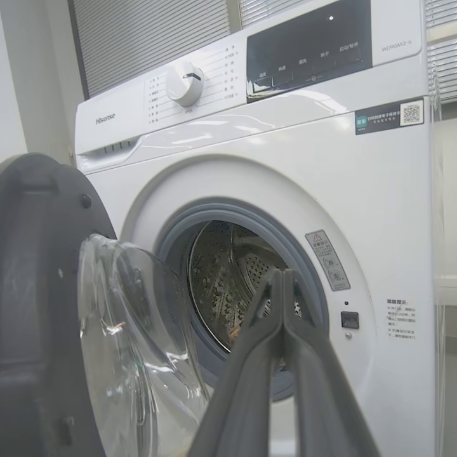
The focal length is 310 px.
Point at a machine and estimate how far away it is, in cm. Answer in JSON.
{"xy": [255, 150], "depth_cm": 38.9}
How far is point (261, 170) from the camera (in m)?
0.405
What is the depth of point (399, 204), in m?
0.322
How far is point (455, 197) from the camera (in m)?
1.175
